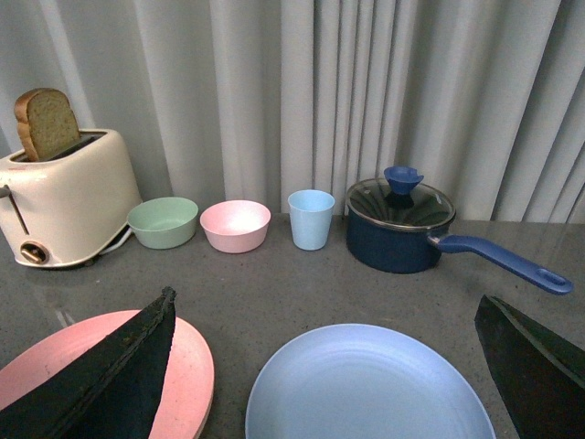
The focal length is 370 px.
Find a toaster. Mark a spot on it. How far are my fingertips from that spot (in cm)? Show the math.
Where the fingertips would meet: at (321, 305), depth ≈ 10.0 cm
Toaster: at (66, 205), depth ≈ 50.3 cm
Forward = object depth − fingertip depth = 50.3 − 10.0 = 40.3 cm
Right of the fingertips ≈ -32.3 cm
Down from the fingertips ≈ -4.8 cm
Total distance = √(forward² + right² + down²) = √(40.3² + (-32.3)² + (-4.8)²) = 51.9 cm
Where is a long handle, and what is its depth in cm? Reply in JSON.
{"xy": [531, 272], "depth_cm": 41.3}
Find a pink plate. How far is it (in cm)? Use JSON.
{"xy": [187, 389], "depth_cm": 36.3}
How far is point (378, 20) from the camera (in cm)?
51.4
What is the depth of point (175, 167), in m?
0.68
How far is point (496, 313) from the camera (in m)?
0.09
